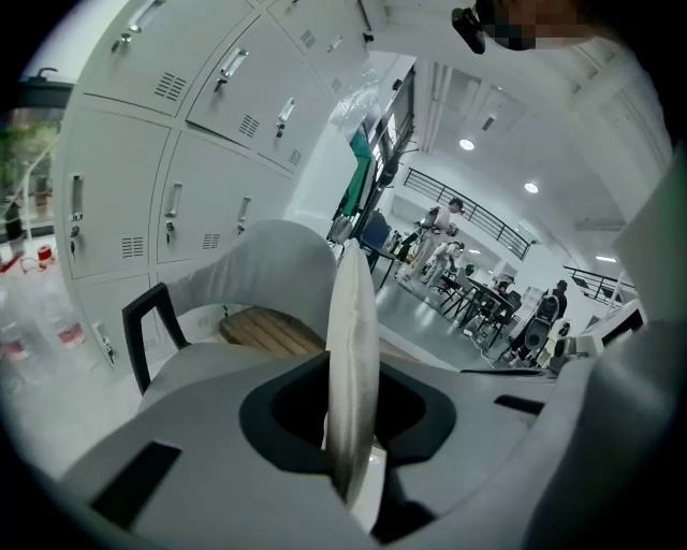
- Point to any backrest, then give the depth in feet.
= (x=269, y=270), 1.5 feet
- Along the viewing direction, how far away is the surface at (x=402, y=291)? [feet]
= 8.0
